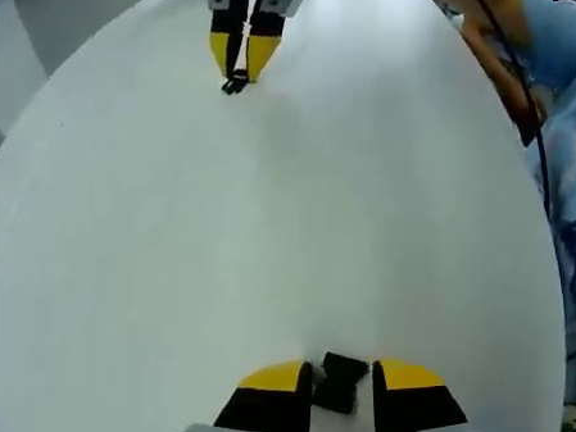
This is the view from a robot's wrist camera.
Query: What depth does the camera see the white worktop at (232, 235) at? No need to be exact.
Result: around 6 in
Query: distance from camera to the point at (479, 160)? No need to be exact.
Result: around 6 in
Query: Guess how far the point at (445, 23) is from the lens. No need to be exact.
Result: around 12 in
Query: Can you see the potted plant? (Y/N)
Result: N
